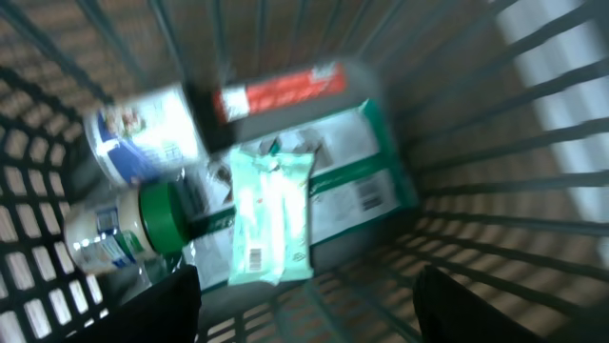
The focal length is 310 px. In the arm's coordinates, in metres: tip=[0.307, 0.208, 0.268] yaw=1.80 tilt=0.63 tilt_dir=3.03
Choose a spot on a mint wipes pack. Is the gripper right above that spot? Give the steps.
Mint wipes pack: at (360, 185)
Where the gripper would land: (252, 232)
Error right in the image ~ 0.122 m
Error up in the image ~ 0.052 m
Image right, in the arm's axes = (cos(yaw), sin(yaw)) = (cos(1.80), sin(1.80)) = (-0.227, 0.974)
Image up, in the arm's axes = (-sin(yaw), cos(yaw)) = (-0.974, -0.227)
Move = error right * image right + error up * image up = 0.122 * (-0.227, 0.974) + 0.052 * (-0.974, -0.227) = (-0.078, 0.107) m
Target = tip + move = (0.307, 0.208) + (-0.078, 0.107) = (0.229, 0.315) m
Length of the move = sqrt((-0.078)**2 + 0.107**2) = 0.132 m
Lined up (within 0.02 m)? 0.132 >= 0.02, so no
